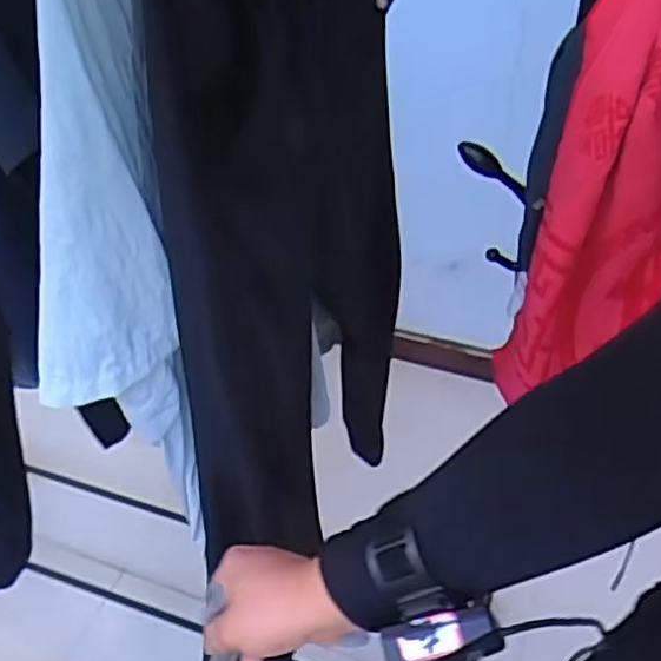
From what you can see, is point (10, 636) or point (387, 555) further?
point (10, 636)

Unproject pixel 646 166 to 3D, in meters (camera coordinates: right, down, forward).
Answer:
(0.226, -0.117, 0.594)

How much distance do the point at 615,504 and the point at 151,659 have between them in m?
1.583

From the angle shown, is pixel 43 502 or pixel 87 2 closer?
pixel 87 2

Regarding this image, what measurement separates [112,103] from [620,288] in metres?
0.420

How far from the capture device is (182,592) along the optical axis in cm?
162.9

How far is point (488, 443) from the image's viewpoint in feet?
1.556

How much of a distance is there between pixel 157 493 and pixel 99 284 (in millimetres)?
1092

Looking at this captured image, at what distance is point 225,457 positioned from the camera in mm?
747

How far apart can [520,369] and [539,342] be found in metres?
0.041

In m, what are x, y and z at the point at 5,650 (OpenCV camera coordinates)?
(-0.712, 0.702, 1.681)

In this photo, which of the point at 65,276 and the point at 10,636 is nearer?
the point at 65,276

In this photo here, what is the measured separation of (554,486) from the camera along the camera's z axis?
1.485ft

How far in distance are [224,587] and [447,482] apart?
0.195 metres

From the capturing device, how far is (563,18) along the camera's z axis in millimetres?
2043

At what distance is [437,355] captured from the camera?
6.898 feet

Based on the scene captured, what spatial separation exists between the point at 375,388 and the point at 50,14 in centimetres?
86.7

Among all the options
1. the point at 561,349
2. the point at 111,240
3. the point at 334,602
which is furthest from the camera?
the point at 561,349

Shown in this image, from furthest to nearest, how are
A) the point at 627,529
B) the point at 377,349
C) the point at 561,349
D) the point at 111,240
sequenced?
the point at 377,349
the point at 561,349
the point at 111,240
the point at 627,529

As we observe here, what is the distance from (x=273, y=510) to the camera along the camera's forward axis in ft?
2.568

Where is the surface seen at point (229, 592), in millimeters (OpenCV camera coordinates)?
(-72, 186, 556)

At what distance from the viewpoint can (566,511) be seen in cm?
45.4

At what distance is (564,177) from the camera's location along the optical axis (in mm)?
601
